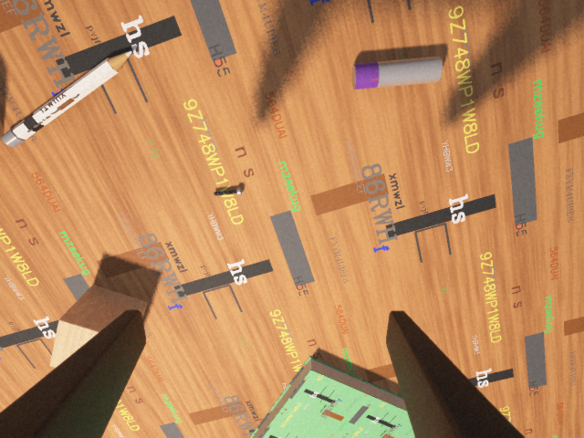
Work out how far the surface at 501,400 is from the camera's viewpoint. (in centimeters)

31.4 centimeters

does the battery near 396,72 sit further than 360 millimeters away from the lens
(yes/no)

no

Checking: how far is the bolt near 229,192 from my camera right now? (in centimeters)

23.4 centimeters

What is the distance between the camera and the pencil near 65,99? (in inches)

8.2 inches

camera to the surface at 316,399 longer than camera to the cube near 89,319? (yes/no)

yes

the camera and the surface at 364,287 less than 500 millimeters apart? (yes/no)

yes

